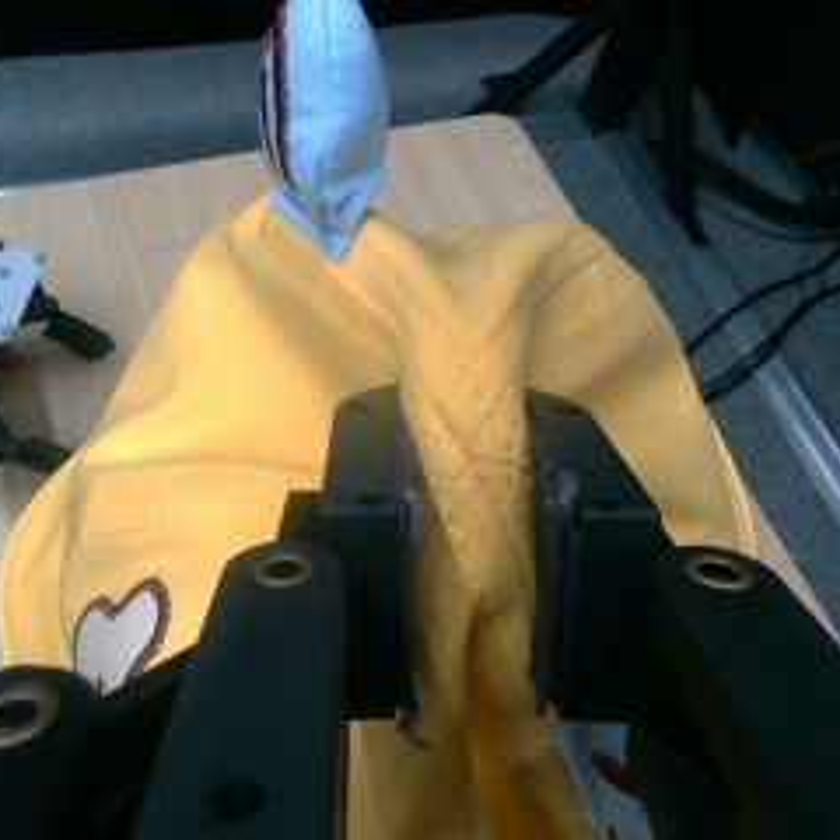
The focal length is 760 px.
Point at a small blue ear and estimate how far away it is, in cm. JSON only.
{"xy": [323, 61], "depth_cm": 11.2}
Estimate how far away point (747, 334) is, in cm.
139.6
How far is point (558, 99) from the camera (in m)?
1.659
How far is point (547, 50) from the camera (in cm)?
145.9
